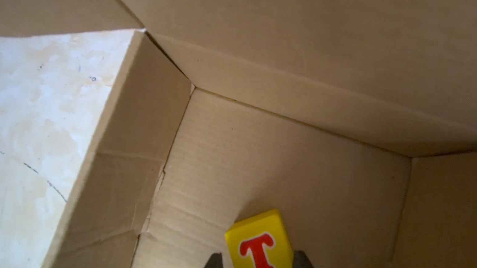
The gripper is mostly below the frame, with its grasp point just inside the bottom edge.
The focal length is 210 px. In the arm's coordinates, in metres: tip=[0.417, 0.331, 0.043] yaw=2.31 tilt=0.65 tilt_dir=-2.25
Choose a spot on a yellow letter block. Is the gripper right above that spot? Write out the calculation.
Yellow letter block: pixel (260, 250)
Where the gripper would land: (254, 262)
Gap right in the picture ≈ 0.003 m
Gap up in the picture ≈ 0.005 m
Picture right, in the arm's axes = (cos(yaw), sin(yaw)) = (cos(2.31), sin(2.31)) = (-0.674, 0.739)
Picture up, in the arm's axes = (-sin(yaw), cos(yaw)) = (-0.739, -0.674)
Move = gap right × picture right + gap up × picture up = 0.003 × (-0.674, 0.739) + 0.005 × (-0.739, -0.674) = (-0.006, -0.001) m
Goal = tip + move = (0.417, 0.331) + (-0.006, -0.001) = (0.411, 0.330) m
Distance to move = √((-0.006)² + (-0.001)²) = 0.006 m
Lined up (within 0.02 m)? 0.006 < 0.02, so yes
